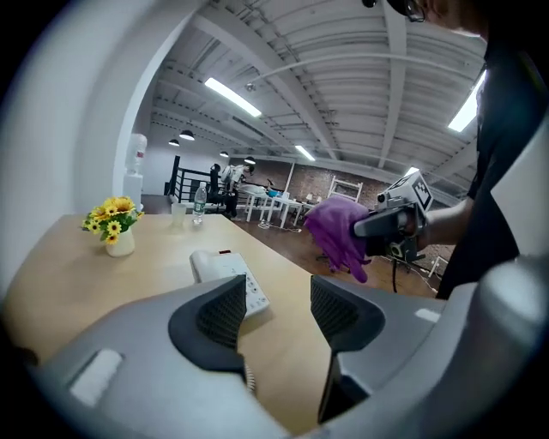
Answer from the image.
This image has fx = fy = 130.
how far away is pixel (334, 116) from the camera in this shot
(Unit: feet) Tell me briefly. 7.4 feet, roughly.
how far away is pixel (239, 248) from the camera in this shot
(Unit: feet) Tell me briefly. 1.9 feet, roughly.
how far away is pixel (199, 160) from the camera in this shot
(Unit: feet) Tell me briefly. 16.5 feet, roughly.
